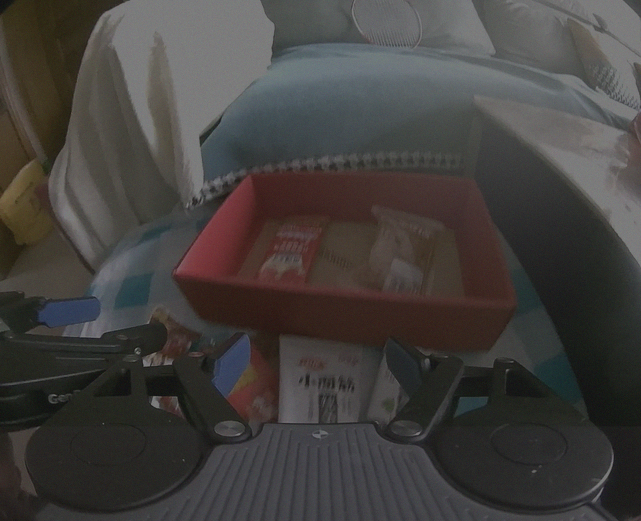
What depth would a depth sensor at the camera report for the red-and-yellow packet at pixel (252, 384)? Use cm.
around 22 cm
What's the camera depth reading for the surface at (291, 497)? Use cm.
around 4 cm
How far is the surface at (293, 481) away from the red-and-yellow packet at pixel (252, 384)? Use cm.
around 19 cm
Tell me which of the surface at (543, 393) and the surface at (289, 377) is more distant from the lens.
the surface at (289, 377)
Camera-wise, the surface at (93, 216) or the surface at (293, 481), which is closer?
the surface at (293, 481)
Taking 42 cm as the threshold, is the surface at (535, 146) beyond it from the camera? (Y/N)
N
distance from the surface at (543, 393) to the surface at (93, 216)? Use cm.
around 57 cm
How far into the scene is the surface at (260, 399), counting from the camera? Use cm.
around 21 cm
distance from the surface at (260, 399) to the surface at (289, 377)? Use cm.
around 3 cm
